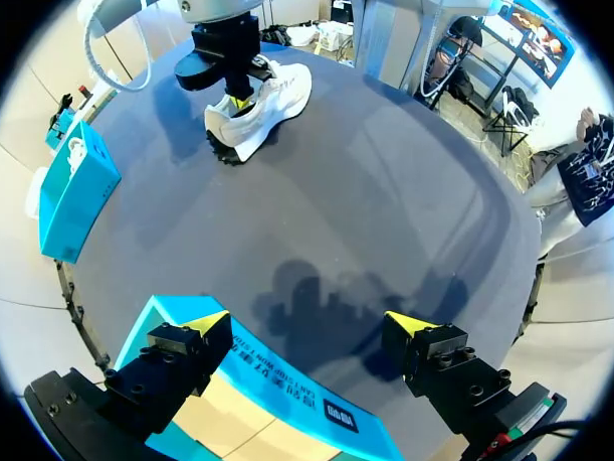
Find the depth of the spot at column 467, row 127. about 1399 mm
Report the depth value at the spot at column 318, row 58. about 480 mm
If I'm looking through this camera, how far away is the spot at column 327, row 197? about 352 mm
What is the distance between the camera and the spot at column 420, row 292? about 306 mm
